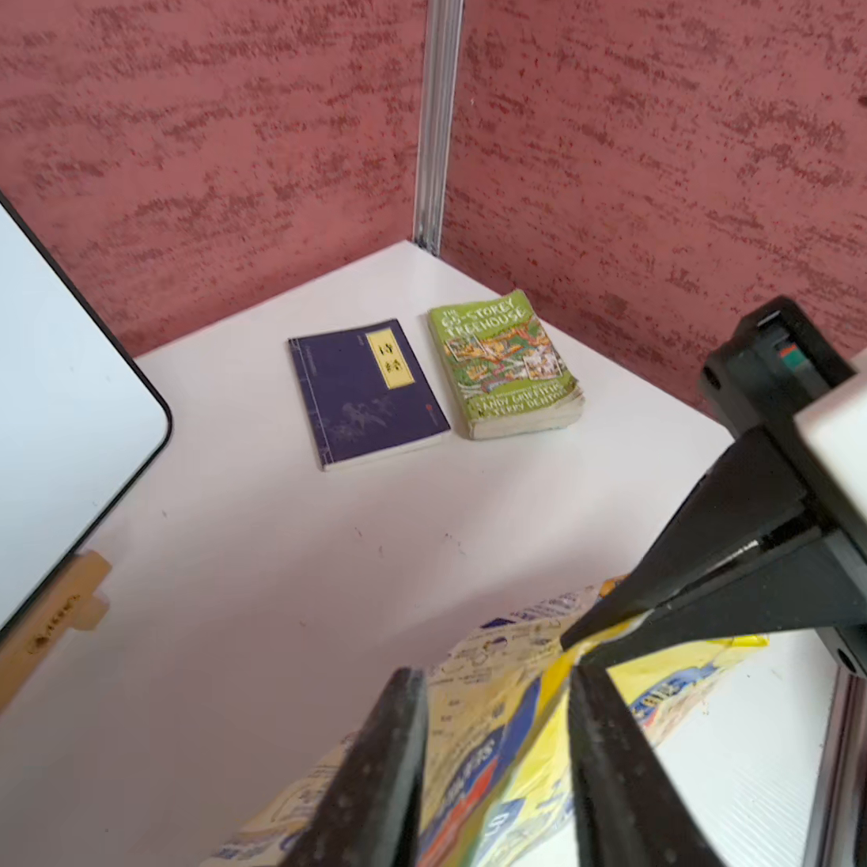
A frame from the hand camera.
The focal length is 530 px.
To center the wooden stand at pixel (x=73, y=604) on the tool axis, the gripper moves 27.0 centimetres to the left and 18.1 centimetres down.
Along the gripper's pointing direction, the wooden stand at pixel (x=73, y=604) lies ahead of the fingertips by 18.2 centimetres.
